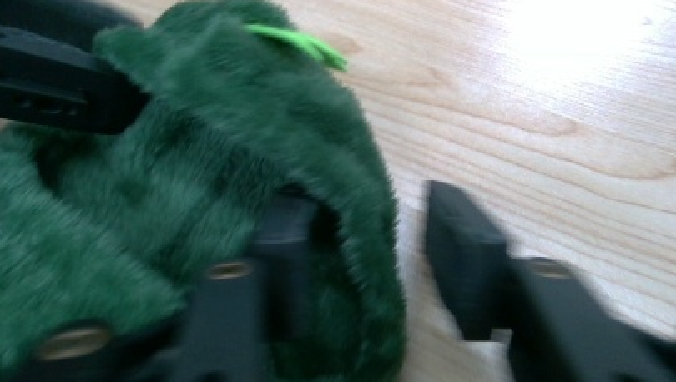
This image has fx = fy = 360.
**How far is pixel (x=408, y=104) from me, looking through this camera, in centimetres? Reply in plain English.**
The distance between the lens and pixel (x=408, y=104) is 13.2 centimetres.

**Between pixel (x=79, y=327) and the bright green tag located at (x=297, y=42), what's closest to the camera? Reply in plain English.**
Checking pixel (x=79, y=327) against the bright green tag located at (x=297, y=42), the one with less depth is pixel (x=79, y=327).

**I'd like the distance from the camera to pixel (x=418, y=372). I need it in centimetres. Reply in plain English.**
Pixel (x=418, y=372) is at a depth of 9.9 centimetres.

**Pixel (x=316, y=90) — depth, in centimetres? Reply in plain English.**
Pixel (x=316, y=90) appears at a camera distance of 8.9 centimetres.

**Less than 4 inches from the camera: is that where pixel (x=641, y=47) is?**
No.

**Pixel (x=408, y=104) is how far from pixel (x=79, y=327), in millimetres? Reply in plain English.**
Straight-line distance, pixel (x=79, y=327) to pixel (x=408, y=104): 114 millimetres.

